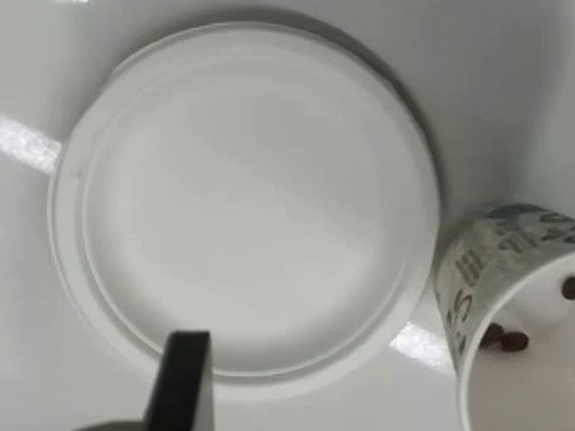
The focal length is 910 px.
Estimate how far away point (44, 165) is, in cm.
35.4
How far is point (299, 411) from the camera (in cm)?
38.9
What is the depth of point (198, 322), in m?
0.372
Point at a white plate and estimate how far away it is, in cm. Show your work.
Position in the image: (246, 186)
Edge pixels: (65, 152), (430, 260)
Size in pixels = √((430 − 65)² + (260 − 152)²) = 381 px
Actual size ≈ 14.7 cm
Depth = focal length × actual size ÷ size in pixels = 910 × 14.7 ÷ 381 = 35.1 cm
